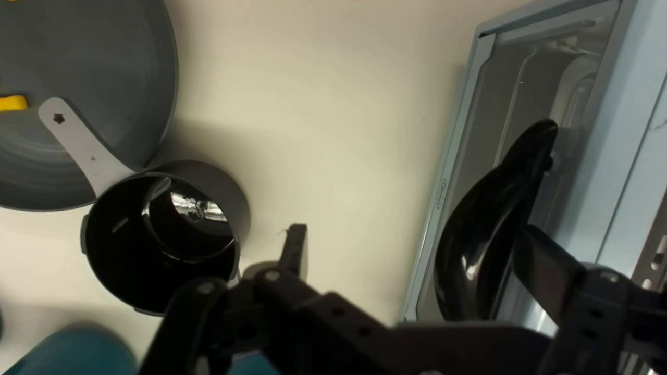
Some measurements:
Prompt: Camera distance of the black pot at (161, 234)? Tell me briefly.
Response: The depth of the black pot at (161, 234) is 369 millimeters.

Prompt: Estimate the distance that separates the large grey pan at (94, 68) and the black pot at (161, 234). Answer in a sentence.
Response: A straight line from the large grey pan at (94, 68) to the black pot at (161, 234) would be 159 millimeters long.

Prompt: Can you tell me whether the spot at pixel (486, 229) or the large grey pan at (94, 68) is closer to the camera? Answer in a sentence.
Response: When the spot at pixel (486, 229) and the large grey pan at (94, 68) are compared by distance to the camera, the closer is the spot at pixel (486, 229).

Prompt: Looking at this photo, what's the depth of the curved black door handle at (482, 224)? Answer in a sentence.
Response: The estimated depth of the curved black door handle at (482, 224) from the camera is 180 millimeters.

